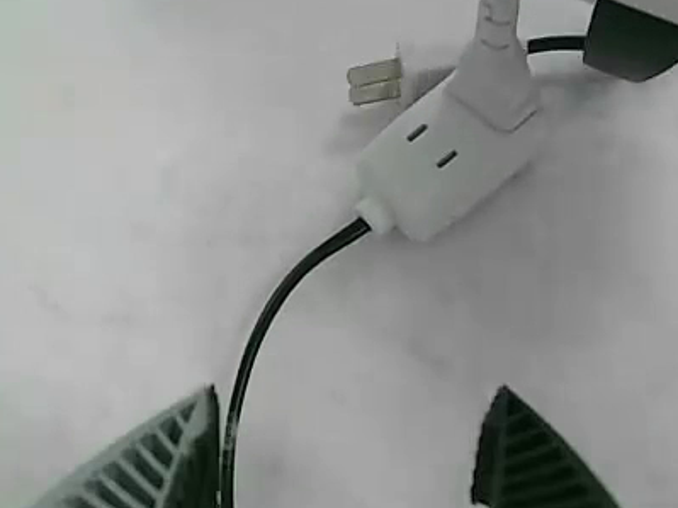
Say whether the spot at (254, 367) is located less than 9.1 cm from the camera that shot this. no
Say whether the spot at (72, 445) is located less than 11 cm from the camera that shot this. no
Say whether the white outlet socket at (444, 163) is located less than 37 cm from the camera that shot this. yes
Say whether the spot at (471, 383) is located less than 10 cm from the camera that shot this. no
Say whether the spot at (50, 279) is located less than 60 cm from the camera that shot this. yes
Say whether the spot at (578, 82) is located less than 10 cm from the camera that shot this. no
